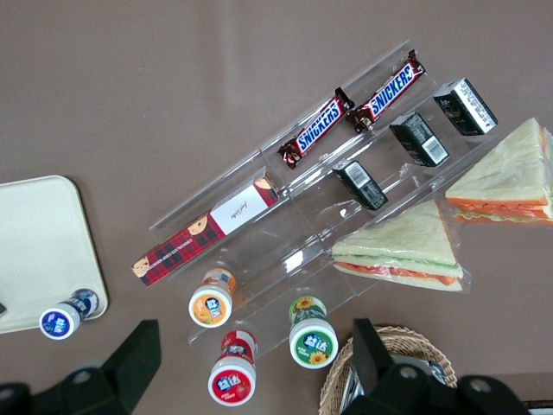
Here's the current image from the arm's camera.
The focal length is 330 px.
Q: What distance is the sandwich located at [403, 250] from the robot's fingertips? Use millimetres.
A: about 253 millimetres
